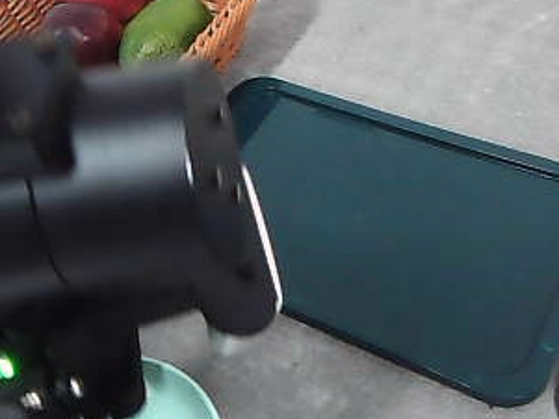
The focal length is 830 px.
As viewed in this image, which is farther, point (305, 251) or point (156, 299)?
point (305, 251)

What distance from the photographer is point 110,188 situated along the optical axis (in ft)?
0.700

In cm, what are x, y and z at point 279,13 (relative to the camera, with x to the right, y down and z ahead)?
(0.0, -15.5, 65.4)

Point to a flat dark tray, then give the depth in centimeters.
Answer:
(418,232), 50.4 centimeters

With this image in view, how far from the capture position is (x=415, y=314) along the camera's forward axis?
47.1cm

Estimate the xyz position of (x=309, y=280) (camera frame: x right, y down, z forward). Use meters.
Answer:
(0.017, 0.042, 0.493)

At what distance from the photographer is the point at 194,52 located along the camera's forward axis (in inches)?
21.46

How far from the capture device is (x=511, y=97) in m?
0.566

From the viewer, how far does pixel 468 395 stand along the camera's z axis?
442mm

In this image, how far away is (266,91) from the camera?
0.596 meters

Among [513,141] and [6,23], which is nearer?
[513,141]

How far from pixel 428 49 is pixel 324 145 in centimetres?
11.8

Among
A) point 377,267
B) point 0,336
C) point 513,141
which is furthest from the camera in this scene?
point 513,141

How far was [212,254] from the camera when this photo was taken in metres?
0.227

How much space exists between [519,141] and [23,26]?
37.1cm

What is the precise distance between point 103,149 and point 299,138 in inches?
14.08

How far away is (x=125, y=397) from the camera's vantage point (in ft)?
1.027

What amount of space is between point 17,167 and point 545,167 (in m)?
0.385
